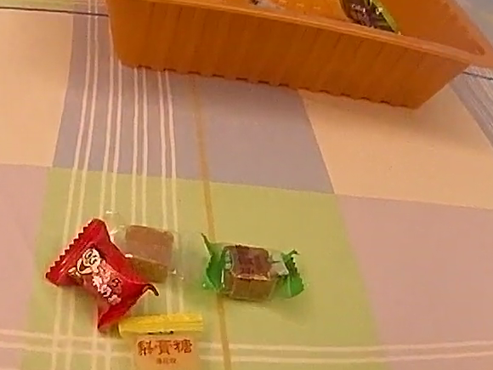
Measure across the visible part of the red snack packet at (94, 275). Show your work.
True size: about 3.6 cm
Edge pixels: (70, 244), (125, 315)
Size in pixels = sqrt((125 - 70)^2 + (315 - 244)^2) = 90 px
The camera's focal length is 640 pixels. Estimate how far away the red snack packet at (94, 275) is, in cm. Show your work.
Depth = focal length * true size / size in pixels = 640 * 3.6 / 90 = 25.6 cm
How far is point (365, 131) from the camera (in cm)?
37.8
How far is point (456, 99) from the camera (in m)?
0.441
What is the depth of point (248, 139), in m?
0.349
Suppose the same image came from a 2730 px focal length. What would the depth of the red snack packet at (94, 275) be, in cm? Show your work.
Depth = focal length * true size / size in pixels = 2730 * 3.6 / 90 = 109.2 cm
